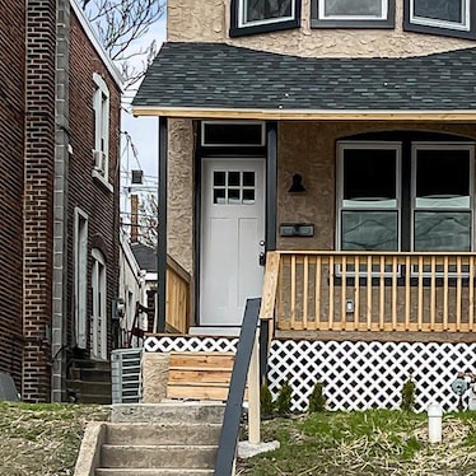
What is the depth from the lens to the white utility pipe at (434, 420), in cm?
1396.1
